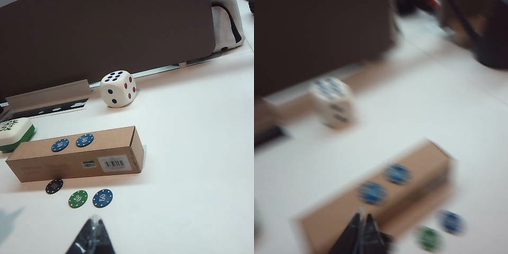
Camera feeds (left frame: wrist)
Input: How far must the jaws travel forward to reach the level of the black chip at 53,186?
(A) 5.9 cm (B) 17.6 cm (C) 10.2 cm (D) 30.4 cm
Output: D
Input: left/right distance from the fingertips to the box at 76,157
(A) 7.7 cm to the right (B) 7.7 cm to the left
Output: B
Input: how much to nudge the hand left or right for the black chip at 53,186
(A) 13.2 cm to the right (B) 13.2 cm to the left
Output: B
